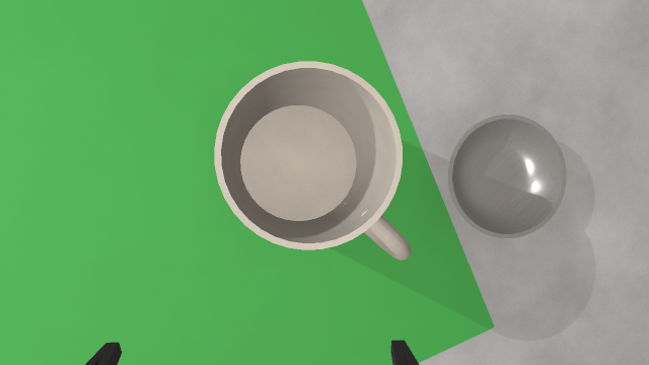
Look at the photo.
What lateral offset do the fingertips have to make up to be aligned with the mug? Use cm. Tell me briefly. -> Just about 1.4 cm right.
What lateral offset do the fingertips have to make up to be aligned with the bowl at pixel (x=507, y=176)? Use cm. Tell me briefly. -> Just about 15.4 cm right.
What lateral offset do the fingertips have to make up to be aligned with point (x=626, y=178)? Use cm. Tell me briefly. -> Just about 24.9 cm right.
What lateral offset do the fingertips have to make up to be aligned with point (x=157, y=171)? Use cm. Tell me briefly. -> Just about 8.9 cm left.
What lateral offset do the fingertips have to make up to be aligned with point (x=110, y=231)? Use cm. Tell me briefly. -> Just about 12.0 cm left.
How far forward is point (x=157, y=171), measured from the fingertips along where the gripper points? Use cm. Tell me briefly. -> 18.1 cm more.
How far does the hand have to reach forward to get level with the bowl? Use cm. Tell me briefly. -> 19.4 cm from the fingertips.
